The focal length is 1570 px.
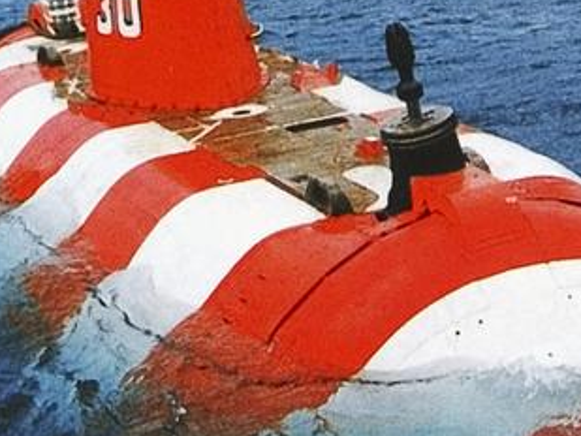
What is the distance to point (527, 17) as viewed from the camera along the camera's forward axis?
67.6ft

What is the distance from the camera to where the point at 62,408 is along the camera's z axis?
11.1 metres

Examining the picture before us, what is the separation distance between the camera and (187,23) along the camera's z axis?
1373 cm

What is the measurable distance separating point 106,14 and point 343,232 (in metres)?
4.52

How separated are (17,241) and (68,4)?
15.6 ft

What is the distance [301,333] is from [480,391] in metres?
1.29

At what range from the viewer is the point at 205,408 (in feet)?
33.6

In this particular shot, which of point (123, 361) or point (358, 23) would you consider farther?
point (358, 23)

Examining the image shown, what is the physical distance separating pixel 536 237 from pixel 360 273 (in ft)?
3.73

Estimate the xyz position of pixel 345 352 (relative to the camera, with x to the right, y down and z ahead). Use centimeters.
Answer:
(34, 83, 970)

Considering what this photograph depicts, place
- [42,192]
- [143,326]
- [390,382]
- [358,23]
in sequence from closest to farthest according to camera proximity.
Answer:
1. [390,382]
2. [143,326]
3. [42,192]
4. [358,23]

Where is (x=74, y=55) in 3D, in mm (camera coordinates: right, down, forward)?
(-2247, -1687, 16525)

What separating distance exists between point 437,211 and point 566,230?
838 millimetres

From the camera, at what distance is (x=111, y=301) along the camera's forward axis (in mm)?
11777

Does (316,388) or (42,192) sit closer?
(316,388)

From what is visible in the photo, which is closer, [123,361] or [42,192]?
[123,361]

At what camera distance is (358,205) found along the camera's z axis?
10.9 m

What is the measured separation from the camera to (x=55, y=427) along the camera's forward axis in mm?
10978

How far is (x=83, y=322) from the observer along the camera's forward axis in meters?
11.9

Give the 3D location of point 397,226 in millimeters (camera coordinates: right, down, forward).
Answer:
(689, 54, 10059)

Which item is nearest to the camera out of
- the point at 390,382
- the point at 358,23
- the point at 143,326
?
the point at 390,382

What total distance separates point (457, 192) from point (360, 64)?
397 inches

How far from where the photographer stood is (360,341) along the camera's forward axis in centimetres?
965
